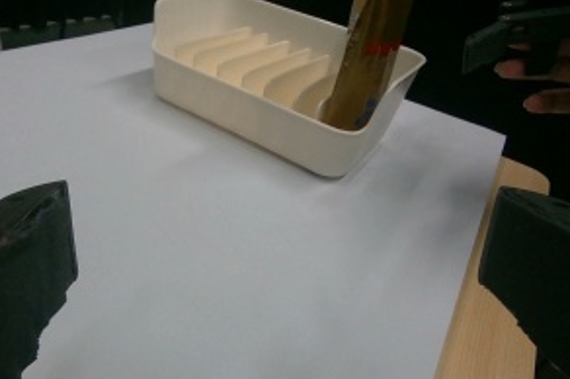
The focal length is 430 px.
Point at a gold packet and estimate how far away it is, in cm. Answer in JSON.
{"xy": [379, 10], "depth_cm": 30.4}
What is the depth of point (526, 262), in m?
0.076
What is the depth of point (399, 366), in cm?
22.4
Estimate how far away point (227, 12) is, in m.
0.476
